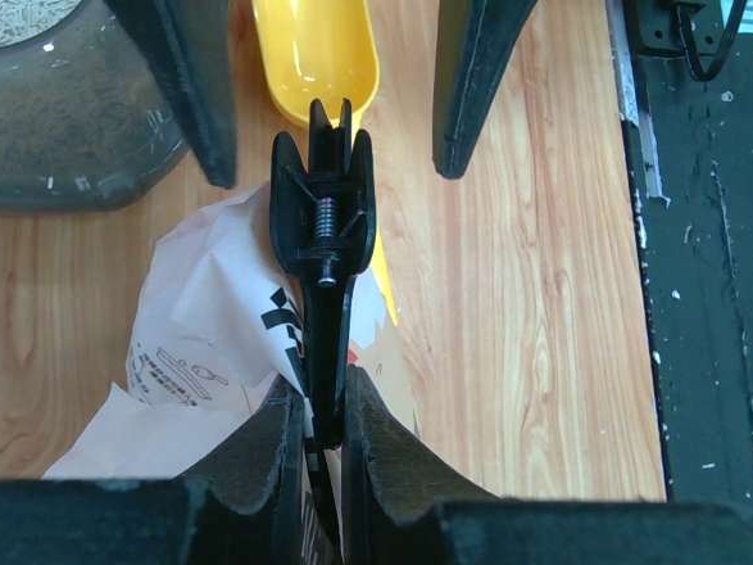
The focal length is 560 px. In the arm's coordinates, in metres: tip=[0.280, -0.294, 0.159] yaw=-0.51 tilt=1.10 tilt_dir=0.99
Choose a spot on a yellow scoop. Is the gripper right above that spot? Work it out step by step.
Yellow scoop: pixel (318, 52)
Spot straight below the gripper: (325, 378)
Offset right in the image ≈ 0.009 m
Offset up in the image ≈ 0.184 m
Image right, in the arm's axes = (cos(yaw), sin(yaw)) = (cos(-0.51), sin(-0.51)) = (0.873, -0.488)
Image up, in the arm's axes = (-sin(yaw), cos(yaw)) = (0.488, 0.873)
Move = offset right × image right + offset up × image up = 0.009 × (0.873, -0.488) + 0.184 × (0.488, 0.873) = (0.098, 0.156) m
Goal = tip + move = (0.280, -0.294) + (0.098, 0.156) = (0.378, -0.138) m
Distance to move = √(0.098² + 0.156²) = 0.184 m
Lined up (within 0.02 m)? 0.184 ≥ 0.02, so no
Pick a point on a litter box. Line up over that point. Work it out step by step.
Litter box: pixel (27, 125)
Spot straight below the gripper: (325, 378)
Offset right in the image ≈ -0.104 m
Offset up in the image ≈ 0.093 m
Image right, in the arm's axes = (cos(yaw), sin(yaw)) = (cos(-0.51), sin(-0.51)) = (0.873, -0.488)
Image up, in the arm's axes = (-sin(yaw), cos(yaw)) = (0.488, 0.873)
Move = offset right × image right + offset up × image up = -0.104 × (0.873, -0.488) + 0.093 × (0.488, 0.873) = (-0.045, 0.132) m
Goal = tip + move = (0.280, -0.294) + (-0.045, 0.132) = (0.235, -0.162) m
Distance to move = √((-0.045)² + 0.132²) = 0.139 m
Already lined up (within 0.02 m)? 0.139 ≥ 0.02, so no
